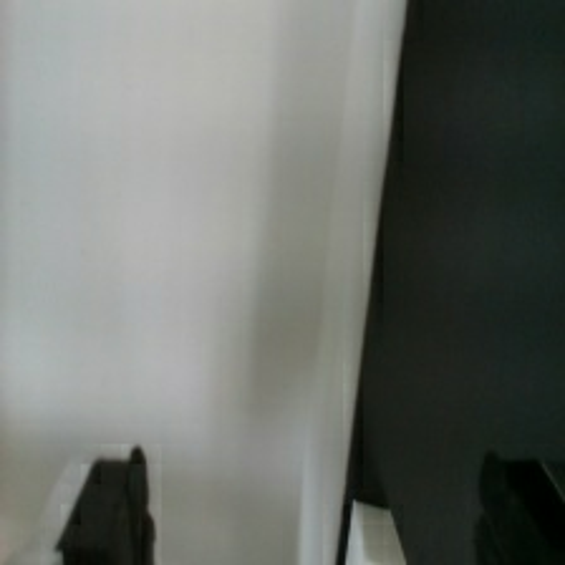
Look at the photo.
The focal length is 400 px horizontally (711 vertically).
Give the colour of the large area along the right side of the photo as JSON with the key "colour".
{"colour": "dark grey"}
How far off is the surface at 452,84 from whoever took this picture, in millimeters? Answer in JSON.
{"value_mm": 190}
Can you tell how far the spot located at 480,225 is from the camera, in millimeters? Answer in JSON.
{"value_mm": 199}
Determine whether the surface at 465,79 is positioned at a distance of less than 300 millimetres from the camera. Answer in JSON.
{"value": true}
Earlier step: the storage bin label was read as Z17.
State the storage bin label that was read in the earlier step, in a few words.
Z17
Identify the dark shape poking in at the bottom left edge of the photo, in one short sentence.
It appears to be one of the gripper's own fingers.
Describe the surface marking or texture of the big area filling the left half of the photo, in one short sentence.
It looks smooth and plain, with a soft, blurry vertical band of shadow.
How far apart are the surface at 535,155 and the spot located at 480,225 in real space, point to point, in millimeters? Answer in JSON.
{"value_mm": 32}
